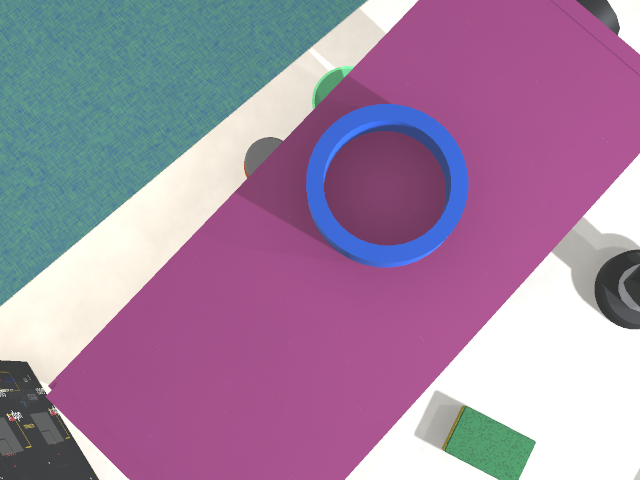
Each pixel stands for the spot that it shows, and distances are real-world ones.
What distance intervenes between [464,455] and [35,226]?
3.572 feet

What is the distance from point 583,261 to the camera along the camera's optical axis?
3.764ft

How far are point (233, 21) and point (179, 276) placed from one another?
4.638 ft

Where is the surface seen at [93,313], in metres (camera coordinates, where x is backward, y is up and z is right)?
(-1.144, -0.092, -0.283)

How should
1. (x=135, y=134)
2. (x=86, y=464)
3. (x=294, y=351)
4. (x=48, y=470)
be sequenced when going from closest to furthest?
(x=294, y=351) → (x=48, y=470) → (x=86, y=464) → (x=135, y=134)

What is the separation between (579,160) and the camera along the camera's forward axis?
0.57 metres

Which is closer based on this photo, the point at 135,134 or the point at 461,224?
the point at 461,224

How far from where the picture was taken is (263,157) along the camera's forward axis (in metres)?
1.06

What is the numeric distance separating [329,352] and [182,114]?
1.38 meters

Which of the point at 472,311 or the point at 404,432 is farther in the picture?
the point at 404,432

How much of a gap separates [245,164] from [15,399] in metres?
0.37

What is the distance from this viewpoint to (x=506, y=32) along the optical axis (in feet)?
1.91

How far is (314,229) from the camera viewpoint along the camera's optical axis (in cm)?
56.4

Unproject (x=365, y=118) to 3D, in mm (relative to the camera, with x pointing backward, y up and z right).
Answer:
(-549, 73, 27)

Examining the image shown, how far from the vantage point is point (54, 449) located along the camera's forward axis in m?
1.03

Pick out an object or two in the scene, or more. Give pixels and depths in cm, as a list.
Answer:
- sponge (488,445): 108.4 cm

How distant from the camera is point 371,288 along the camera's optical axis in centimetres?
55.8

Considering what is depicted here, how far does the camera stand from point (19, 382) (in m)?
1.06
